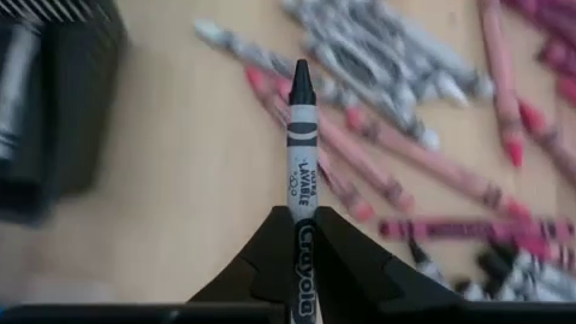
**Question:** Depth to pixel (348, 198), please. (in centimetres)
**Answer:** About 17.7 cm.

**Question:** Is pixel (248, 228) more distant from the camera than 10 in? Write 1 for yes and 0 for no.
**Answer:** 0

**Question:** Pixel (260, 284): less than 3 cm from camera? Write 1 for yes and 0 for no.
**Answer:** 0

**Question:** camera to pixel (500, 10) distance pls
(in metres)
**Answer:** About 0.193 m.

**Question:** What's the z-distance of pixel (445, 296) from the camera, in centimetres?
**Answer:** About 6.2 cm.

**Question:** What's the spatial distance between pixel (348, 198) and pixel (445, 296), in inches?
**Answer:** About 4.5 in.

